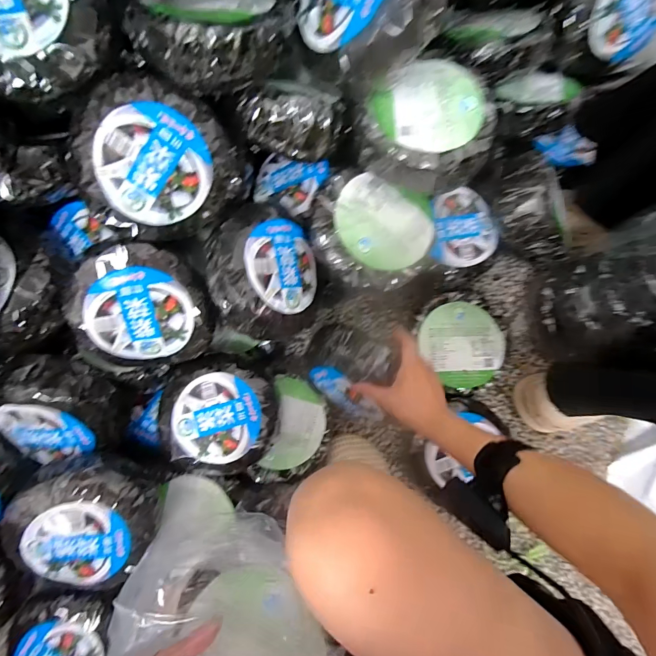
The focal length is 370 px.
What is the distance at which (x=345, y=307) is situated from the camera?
75.8 centimetres

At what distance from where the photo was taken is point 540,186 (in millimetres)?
579

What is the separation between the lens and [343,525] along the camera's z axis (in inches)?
9.73

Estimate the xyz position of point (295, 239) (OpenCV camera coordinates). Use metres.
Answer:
(-0.050, -0.130, 0.542)

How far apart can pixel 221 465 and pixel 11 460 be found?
0.30 metres

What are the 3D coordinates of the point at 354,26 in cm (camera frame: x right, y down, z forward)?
(2.8, -33.5, 41.7)

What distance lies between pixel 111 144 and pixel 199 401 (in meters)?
0.36

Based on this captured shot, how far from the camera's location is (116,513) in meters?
0.50

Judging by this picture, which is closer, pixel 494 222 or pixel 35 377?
pixel 35 377

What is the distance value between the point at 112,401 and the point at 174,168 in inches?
13.27

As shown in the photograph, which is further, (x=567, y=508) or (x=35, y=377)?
(x=35, y=377)

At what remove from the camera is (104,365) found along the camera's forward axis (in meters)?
0.55

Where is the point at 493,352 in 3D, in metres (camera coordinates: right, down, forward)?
(0.292, 0.044, 0.673)

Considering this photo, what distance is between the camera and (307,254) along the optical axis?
565mm

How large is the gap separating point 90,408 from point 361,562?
43.5 centimetres

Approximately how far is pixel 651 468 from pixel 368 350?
638mm

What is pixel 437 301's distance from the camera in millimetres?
671

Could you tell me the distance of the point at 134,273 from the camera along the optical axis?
0.46 m

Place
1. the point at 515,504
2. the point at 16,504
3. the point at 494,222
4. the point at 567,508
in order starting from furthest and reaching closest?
1. the point at 494,222
2. the point at 16,504
3. the point at 515,504
4. the point at 567,508

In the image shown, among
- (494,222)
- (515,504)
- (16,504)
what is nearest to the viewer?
(515,504)

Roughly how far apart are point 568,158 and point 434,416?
661 mm

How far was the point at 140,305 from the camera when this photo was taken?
47.9cm

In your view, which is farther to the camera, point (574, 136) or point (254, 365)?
point (574, 136)
